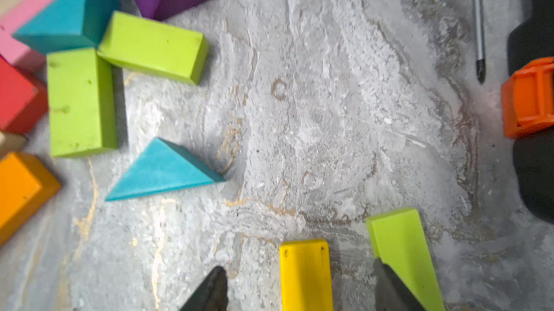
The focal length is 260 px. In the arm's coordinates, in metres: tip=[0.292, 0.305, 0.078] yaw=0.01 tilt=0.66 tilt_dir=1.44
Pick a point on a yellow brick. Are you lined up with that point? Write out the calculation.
Yellow brick: pixel (307, 302)
Going straight down, the gripper lands at: (294, 246)
Offset right in the image ≈ 0.008 m
Offset up in the image ≈ -0.028 m
Image right, in the arm's axes = (cos(yaw), sin(yaw)) = (cos(0.01), sin(0.01)) = (1.000, 0.010)
Image up, in the arm's axes = (-sin(yaw), cos(yaw)) = (-0.010, 1.000)
Move = offset right × image right + offset up × image up = 0.008 × (1.000, 0.010) + (-0.028) × (-0.010, 1.000) = (0.008, -0.028) m
Target = tip + move = (0.292, 0.305) + (0.008, -0.028) = (0.300, 0.277) m
Distance to move = √(0.008² + (-0.028)²) = 0.029 m
Lined up (within 0.02 m)? 0.029 ≥ 0.02, so no
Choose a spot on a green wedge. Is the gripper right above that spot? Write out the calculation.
Green wedge: pixel (404, 255)
Going straight down, the gripper lands at: (294, 246)
Offset right in the image ≈ 0.065 m
Offset up in the image ≈ -0.005 m
Image right, in the arm's axes = (cos(yaw), sin(yaw)) = (cos(0.01), sin(0.01)) = (1.000, 0.010)
Image up, in the arm's axes = (-sin(yaw), cos(yaw)) = (-0.010, 1.000)
Move = offset right × image right + offset up × image up = 0.065 × (1.000, 0.010) + (-0.005) × (-0.010, 1.000) = (0.065, -0.004) m
Target = tip + move = (0.292, 0.305) + (0.065, -0.004) = (0.357, 0.301) m
Distance to move = √(0.065² + (-0.004)²) = 0.065 m
Lined up (within 0.02 m)? 0.065 ≥ 0.02, so no
